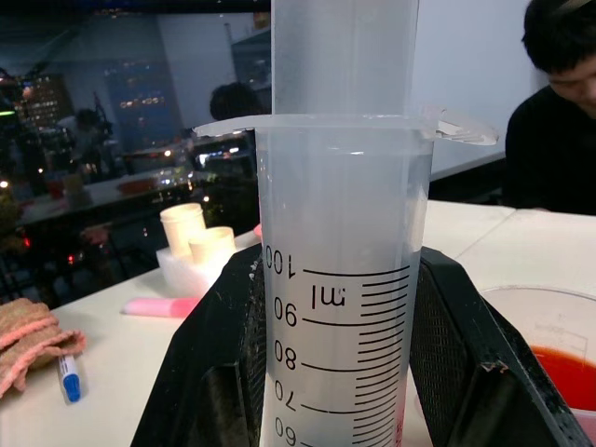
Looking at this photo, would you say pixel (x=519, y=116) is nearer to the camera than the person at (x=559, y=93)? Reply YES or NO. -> NO
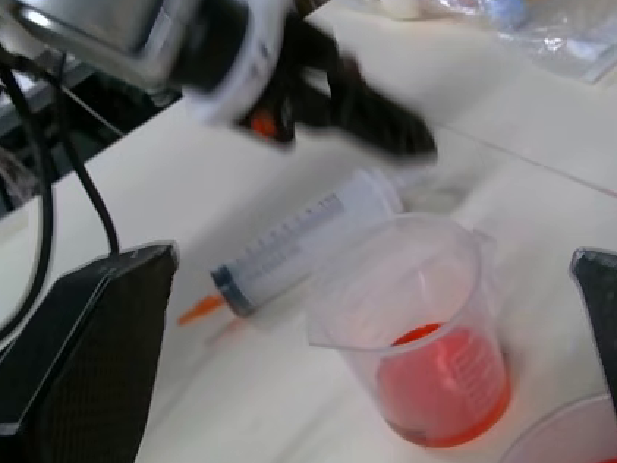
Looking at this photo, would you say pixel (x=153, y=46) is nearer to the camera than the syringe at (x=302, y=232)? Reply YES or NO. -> YES
